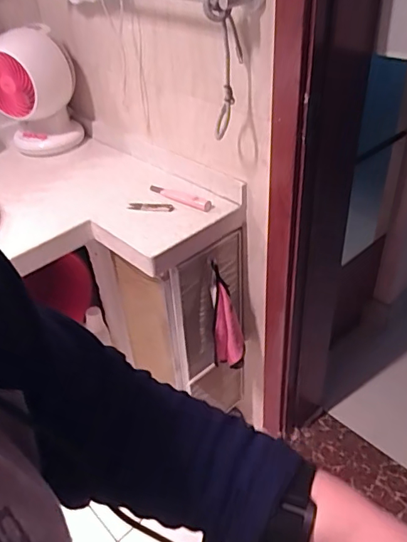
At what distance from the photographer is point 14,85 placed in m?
1.121

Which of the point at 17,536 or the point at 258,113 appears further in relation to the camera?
the point at 258,113

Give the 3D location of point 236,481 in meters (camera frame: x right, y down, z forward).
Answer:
(0.022, 0.142, 0.337)

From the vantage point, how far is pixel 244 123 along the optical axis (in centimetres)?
91.8

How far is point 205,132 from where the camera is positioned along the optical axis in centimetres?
101.2

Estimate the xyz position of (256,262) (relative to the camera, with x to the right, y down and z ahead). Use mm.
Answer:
(117, -20, 1087)

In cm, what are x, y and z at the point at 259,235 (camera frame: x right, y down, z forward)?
(11.8, -7.6, 104.1)

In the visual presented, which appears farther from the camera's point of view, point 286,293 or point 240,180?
point 286,293

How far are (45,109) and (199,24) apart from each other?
0.475 metres

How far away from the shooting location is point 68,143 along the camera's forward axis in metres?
1.225

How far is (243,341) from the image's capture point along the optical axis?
3.927ft

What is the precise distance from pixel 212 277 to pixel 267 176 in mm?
250

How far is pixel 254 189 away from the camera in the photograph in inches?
38.80

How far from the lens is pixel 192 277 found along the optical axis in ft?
3.478

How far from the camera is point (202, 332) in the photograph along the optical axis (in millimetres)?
1161

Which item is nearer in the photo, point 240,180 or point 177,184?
point 240,180

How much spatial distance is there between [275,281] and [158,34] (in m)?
0.566

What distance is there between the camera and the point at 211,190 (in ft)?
3.472

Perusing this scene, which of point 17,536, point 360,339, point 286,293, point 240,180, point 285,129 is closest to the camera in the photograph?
point 17,536

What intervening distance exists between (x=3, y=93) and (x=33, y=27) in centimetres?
16.9

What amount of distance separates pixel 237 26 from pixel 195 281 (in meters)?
0.504

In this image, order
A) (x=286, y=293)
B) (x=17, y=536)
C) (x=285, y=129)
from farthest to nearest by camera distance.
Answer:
1. (x=286, y=293)
2. (x=285, y=129)
3. (x=17, y=536)

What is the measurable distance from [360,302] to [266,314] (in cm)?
67.7
